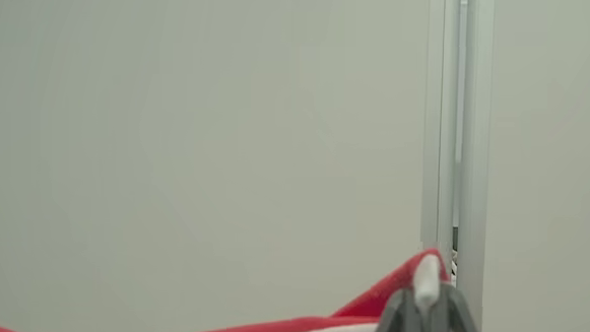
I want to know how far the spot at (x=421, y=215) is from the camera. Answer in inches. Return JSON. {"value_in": 23}
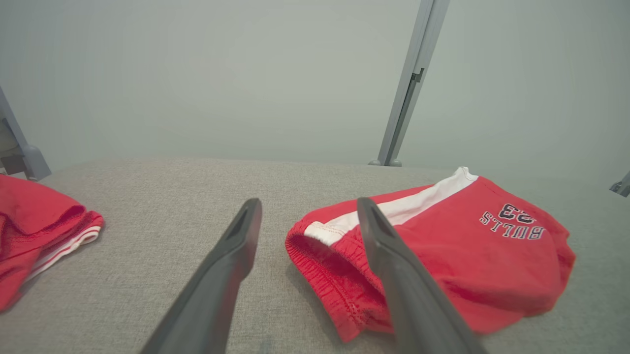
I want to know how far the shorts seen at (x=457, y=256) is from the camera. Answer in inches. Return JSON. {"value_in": 7}
